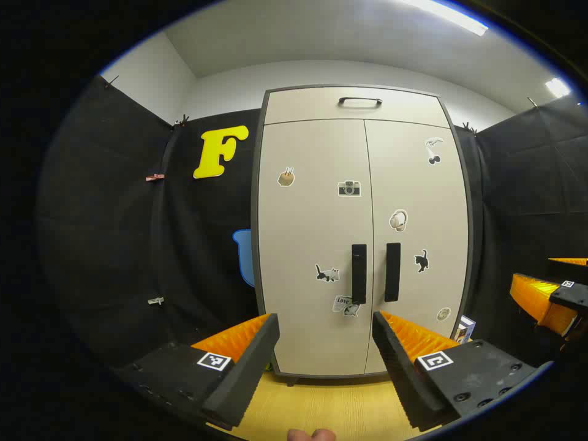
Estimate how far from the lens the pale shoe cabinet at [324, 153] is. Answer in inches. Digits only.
16.6
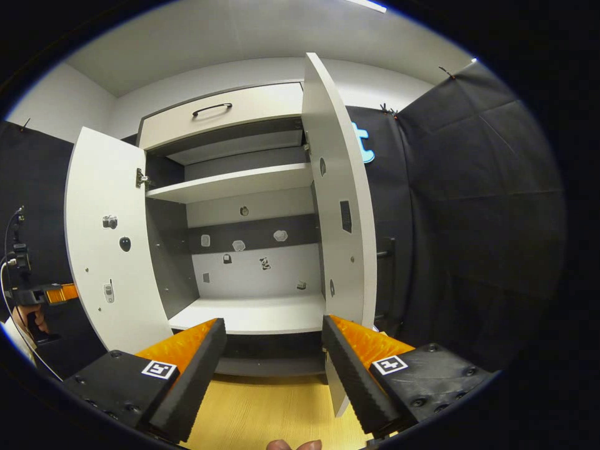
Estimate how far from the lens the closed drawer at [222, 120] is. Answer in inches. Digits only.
13.8
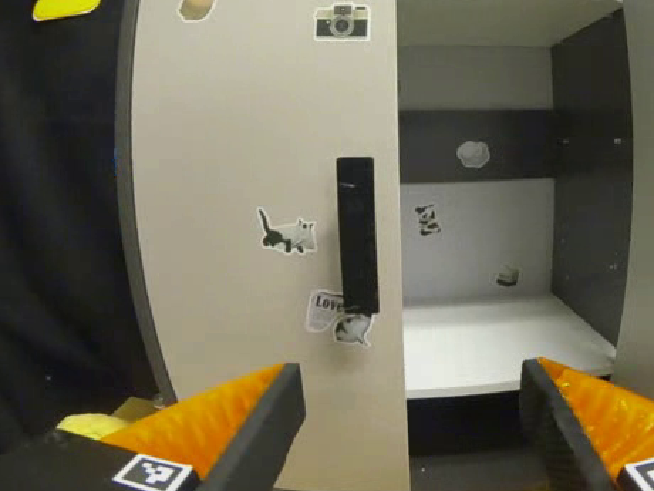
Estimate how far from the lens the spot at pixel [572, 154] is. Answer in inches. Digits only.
21.6
